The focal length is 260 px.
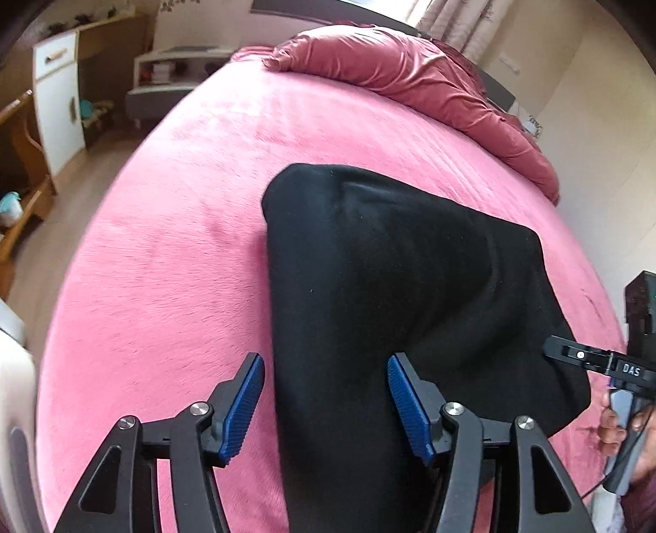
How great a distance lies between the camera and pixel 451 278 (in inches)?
6.39

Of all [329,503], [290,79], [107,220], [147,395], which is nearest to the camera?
[329,503]

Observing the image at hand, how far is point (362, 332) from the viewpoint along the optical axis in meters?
0.123

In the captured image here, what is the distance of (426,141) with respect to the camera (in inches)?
21.55

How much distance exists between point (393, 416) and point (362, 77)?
902 millimetres

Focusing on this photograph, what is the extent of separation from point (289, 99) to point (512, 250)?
1.597 ft

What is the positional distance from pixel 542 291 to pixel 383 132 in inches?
16.38

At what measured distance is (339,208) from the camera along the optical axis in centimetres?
16.3

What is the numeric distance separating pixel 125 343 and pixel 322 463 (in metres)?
0.150

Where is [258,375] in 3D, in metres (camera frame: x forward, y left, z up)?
(0.109, 0.032, -0.050)

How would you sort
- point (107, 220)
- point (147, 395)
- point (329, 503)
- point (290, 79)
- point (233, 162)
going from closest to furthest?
1. point (329, 503)
2. point (147, 395)
3. point (107, 220)
4. point (233, 162)
5. point (290, 79)

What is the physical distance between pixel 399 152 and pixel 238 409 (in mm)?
466

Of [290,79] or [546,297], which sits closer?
[546,297]

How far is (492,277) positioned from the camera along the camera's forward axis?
0.177m

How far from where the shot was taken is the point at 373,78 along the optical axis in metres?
0.687

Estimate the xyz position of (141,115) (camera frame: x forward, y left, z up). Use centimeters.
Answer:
(92.2, 94.8, 80.7)

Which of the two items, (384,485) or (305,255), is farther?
(305,255)

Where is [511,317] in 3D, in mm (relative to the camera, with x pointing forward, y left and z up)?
(163, -143, -37)

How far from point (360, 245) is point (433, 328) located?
0.066m

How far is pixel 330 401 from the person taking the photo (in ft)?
0.335

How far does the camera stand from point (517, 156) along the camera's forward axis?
2.849 feet

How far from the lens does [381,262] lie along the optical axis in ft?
0.481

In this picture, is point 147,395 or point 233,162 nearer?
point 147,395
